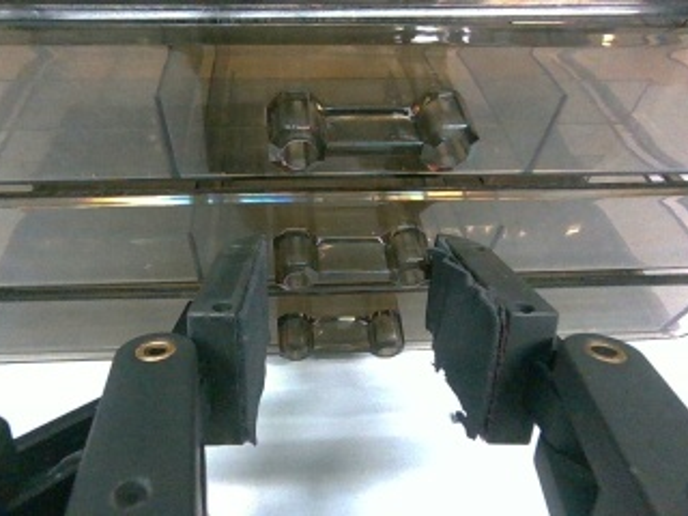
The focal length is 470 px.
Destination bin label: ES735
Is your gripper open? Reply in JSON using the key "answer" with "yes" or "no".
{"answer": "yes"}
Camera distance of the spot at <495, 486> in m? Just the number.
0.129
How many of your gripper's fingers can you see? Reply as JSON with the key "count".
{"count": 2}
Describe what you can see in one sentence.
My two dark gripper fingers are held open in front of a stack of see-through plastic drawers with handles, above a bright white surface.
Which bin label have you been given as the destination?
ES735
